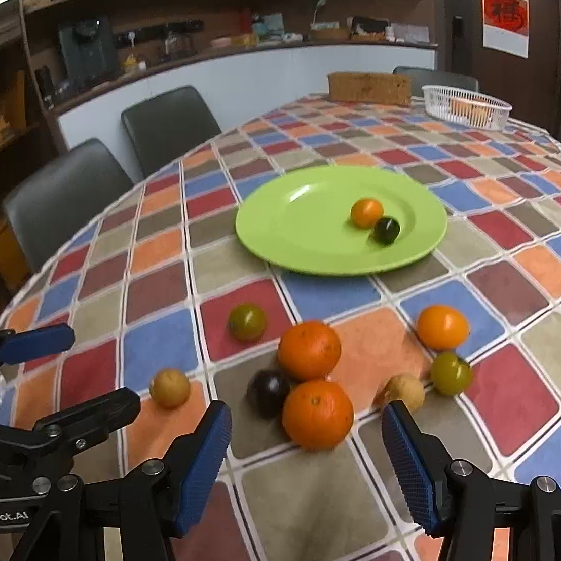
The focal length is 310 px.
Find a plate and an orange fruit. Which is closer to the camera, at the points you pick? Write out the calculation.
Plate: pixel (295, 223), depth ≈ 31.8 cm
Orange fruit: pixel (317, 412), depth ≈ 15.7 cm
Compare the depths: 15.7 < 31.8
Closer: orange fruit
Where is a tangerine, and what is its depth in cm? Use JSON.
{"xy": [444, 328], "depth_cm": 19.3}
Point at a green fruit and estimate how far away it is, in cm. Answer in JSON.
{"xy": [452, 374], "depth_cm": 17.3}
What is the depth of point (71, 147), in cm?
64.9
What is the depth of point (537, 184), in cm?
38.4
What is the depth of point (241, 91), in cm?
123.3
